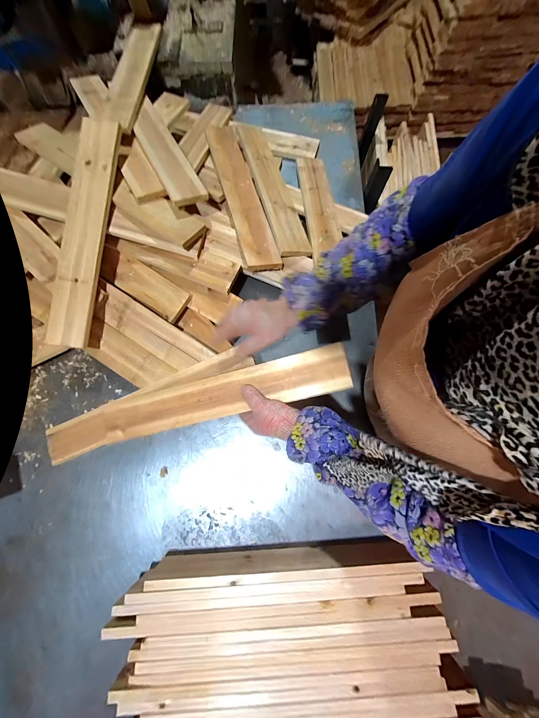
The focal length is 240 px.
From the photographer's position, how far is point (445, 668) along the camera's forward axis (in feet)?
1.26

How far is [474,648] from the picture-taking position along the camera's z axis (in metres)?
1.00

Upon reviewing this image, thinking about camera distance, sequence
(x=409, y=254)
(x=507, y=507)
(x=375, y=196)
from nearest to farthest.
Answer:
(x=507, y=507)
(x=409, y=254)
(x=375, y=196)

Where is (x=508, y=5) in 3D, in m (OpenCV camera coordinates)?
(0.915, -1.356, 0.927)

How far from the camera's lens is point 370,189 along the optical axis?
25.89 inches

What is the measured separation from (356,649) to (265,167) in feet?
3.43

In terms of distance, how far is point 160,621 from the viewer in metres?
0.38

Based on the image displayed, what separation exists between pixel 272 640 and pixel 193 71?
4.477ft

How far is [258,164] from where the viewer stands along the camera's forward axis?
669mm

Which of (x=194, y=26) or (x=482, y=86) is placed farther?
(x=482, y=86)

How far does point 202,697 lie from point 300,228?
871mm

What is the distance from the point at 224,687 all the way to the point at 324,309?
0.60 metres

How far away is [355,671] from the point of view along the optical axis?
1.220 feet

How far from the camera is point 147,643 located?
1.224ft

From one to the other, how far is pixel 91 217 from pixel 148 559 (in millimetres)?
715

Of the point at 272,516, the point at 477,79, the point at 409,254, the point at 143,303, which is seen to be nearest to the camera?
the point at 409,254

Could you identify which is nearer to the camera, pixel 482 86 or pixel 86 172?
pixel 86 172

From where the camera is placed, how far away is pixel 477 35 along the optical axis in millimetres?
1013

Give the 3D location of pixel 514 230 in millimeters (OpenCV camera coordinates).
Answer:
(164, -87, 163)

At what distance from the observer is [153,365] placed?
54.2 cm

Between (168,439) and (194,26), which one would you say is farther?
(194,26)

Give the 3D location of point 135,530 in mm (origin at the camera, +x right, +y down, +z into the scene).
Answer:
(-272, 347, 487)

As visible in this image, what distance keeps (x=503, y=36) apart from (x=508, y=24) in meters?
0.03
